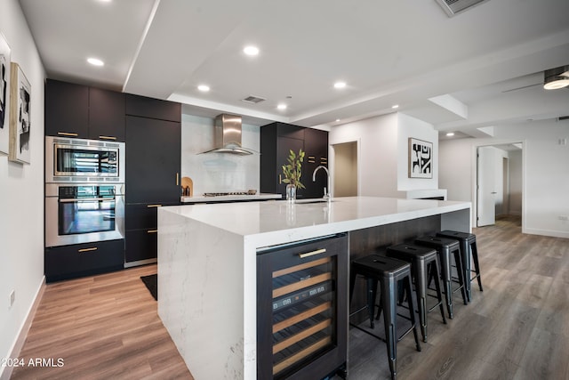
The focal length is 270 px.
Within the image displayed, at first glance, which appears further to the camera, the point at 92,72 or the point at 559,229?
the point at 559,229

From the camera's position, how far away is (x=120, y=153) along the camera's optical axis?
3.54 meters

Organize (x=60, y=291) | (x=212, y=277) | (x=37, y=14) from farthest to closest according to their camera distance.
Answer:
1. (x=60, y=291)
2. (x=37, y=14)
3. (x=212, y=277)

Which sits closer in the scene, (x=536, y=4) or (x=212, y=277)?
(x=212, y=277)

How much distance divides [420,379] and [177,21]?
2.91m

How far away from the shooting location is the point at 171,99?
4.05m

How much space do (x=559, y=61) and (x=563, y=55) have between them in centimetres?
15

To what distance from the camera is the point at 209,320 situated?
1357 millimetres

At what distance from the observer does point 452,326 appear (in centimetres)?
212

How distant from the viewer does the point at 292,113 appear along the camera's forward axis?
5.29 meters

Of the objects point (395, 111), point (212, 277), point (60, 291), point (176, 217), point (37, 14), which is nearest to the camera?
point (212, 277)

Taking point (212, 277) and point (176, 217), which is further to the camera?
point (176, 217)

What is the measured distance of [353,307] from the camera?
2105mm

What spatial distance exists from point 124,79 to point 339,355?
12.7ft

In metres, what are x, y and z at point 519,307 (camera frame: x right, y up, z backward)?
(2.14, -1.07, -2.43)

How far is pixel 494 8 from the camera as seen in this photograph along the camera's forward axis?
2139 millimetres

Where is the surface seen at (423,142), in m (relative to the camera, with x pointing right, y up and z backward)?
(2.92, 0.99, -5.60)

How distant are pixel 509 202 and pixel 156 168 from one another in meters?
11.7

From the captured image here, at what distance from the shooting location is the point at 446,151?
24.8 feet

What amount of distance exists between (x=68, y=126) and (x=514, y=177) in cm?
1270

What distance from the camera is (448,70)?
10.3 ft

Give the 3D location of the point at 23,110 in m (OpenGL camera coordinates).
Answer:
(-1.97, 0.60, -2.01)

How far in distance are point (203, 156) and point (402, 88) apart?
3.46m
